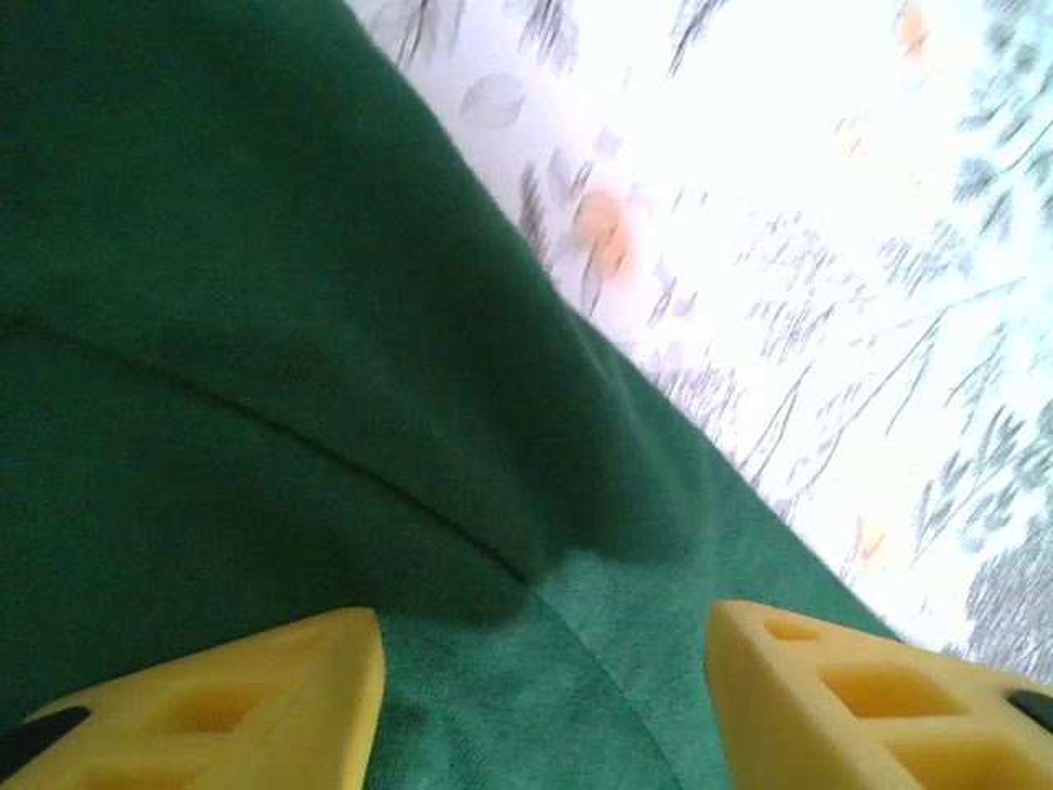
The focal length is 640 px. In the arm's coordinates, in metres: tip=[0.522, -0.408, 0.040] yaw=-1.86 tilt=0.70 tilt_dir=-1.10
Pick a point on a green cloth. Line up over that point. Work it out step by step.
Green cloth: pixel (301, 387)
Where the gripper would land: (512, 612)
Error right in the picture ≈ -0.031 m
Error up in the picture ≈ 0.036 m
Picture right, in the arm's axes = (cos(yaw), sin(yaw)) = (cos(-1.86), sin(-1.86)) = (-0.285, -0.958)
Picture up, in the arm's axes = (-sin(yaw), cos(yaw)) = (0.958, -0.285)
Move = error right * picture right + error up * picture up = -0.031 * (-0.285, -0.958) + 0.036 * (0.958, -0.285) = (0.043, 0.019) m
Goal = tip + move = (0.522, -0.408) + (0.043, 0.019) = (0.565, -0.389) m
Distance to move = sqrt(0.043^2 + 0.019^2) = 0.047 m
Lined up before moving (within 0.02 m)? 0.047 >= 0.02, so no
